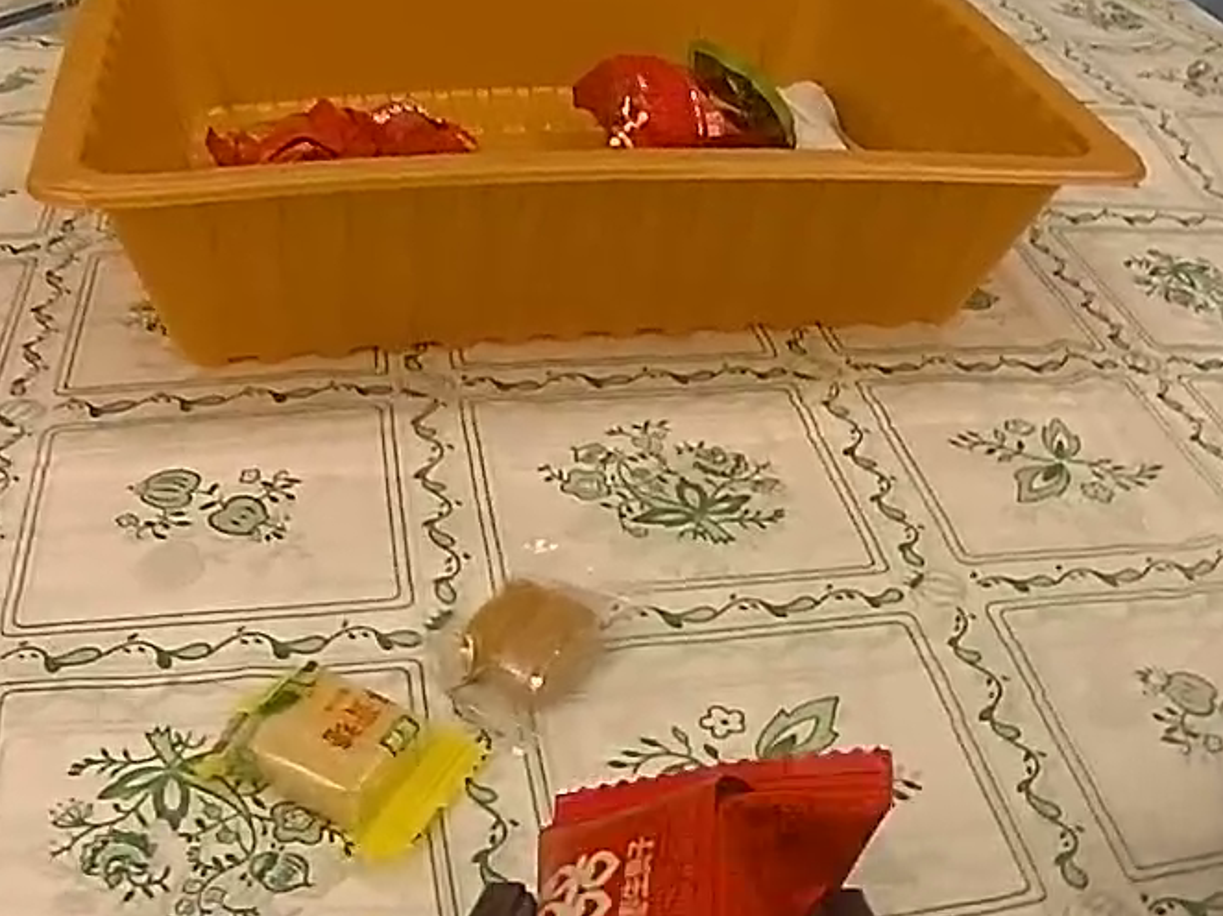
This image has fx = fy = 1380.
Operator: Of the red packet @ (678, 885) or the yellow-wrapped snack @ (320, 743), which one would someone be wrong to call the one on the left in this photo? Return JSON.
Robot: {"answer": "the red packet"}
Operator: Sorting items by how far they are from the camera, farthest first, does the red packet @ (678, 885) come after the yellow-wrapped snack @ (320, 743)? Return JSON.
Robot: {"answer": "yes"}
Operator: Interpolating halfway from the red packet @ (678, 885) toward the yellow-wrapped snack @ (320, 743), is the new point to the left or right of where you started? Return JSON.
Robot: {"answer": "left"}
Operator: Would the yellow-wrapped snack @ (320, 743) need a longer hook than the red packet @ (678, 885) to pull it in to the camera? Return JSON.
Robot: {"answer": "yes"}
